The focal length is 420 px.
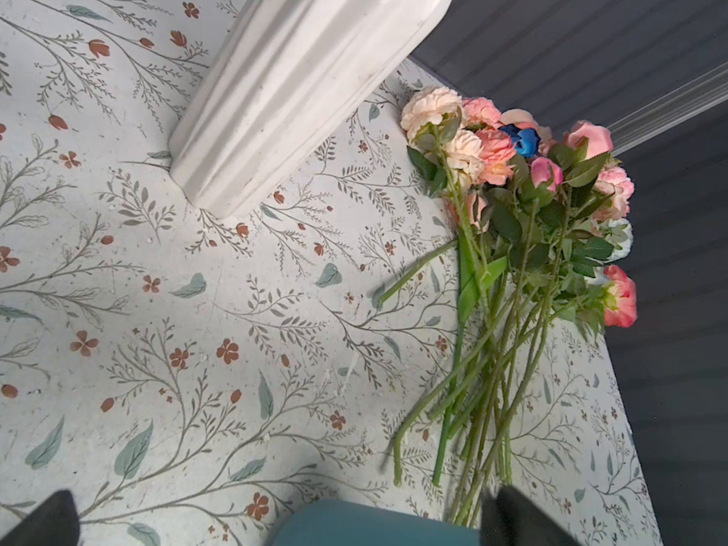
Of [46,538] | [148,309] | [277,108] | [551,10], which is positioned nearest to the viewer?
[46,538]

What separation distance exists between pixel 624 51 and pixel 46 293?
82.1 cm

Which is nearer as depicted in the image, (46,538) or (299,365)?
(46,538)

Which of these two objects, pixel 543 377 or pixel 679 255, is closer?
pixel 543 377

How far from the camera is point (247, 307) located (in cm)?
30.3

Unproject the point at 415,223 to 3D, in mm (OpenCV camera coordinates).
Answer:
(52, -52, 494)

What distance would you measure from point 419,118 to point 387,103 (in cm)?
5.6

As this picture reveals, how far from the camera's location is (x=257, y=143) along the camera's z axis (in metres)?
0.243

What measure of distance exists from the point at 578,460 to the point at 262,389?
1.456 feet

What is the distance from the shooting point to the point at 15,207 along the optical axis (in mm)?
211

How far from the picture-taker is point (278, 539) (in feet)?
0.832

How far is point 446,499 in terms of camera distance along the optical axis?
38.6 cm

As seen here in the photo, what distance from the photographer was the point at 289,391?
1.004 ft

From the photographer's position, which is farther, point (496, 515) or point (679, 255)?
point (679, 255)

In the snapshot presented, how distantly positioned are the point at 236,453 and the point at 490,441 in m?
0.285

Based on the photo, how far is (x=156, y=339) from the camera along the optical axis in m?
0.248

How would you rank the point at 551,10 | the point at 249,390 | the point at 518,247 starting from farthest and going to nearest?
the point at 551,10 > the point at 518,247 > the point at 249,390

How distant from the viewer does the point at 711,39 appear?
0.718m

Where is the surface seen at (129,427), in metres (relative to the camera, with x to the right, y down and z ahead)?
(-0.137, 0.085, 0.221)

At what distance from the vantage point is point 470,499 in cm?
39.7

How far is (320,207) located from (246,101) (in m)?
0.174

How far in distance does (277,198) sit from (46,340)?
0.209m

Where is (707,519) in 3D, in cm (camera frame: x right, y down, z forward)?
(44.7, 31.0, 66.0)
